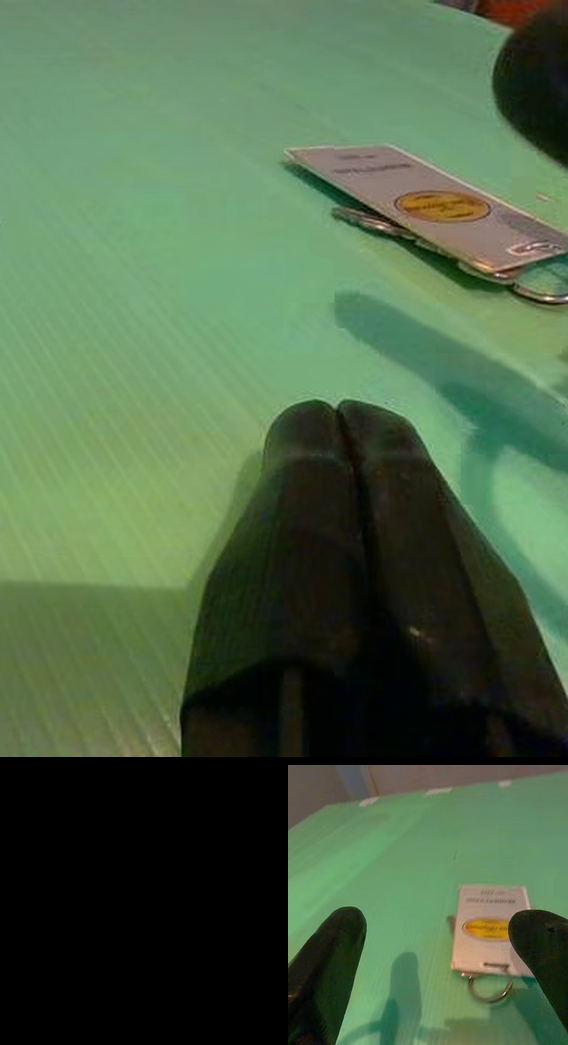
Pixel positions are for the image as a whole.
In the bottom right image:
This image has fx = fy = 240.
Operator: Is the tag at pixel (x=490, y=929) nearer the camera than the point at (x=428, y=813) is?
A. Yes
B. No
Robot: A
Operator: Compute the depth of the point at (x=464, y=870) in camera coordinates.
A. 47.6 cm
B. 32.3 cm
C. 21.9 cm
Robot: C
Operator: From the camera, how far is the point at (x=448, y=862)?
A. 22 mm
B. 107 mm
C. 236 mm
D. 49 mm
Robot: C
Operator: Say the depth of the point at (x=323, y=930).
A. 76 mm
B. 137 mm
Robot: A
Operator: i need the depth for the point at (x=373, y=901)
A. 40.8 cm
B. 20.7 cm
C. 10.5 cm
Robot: B
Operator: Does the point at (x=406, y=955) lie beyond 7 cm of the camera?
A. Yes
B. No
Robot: A
